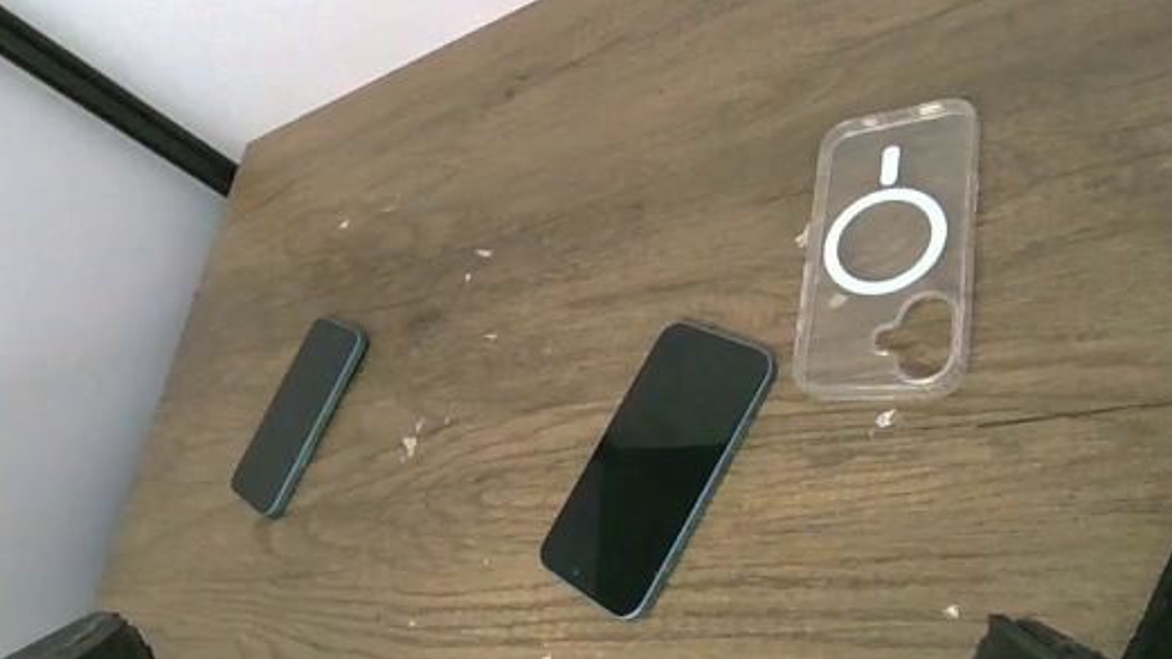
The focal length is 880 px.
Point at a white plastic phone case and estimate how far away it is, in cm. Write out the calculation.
Location: (894, 210)
Opposite edges: (808, 245), (972, 252)
Size in the image = sqrt((972 - 808)^2 + (252 - 245)^2) = 164 px
Actual size ≈ 7.9 cm
Depth = focal length * actual size / size in the image = 880 * 7.9 / 164 = 42.4 cm
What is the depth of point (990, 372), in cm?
36.4
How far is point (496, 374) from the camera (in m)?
0.55
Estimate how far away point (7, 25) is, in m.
0.79
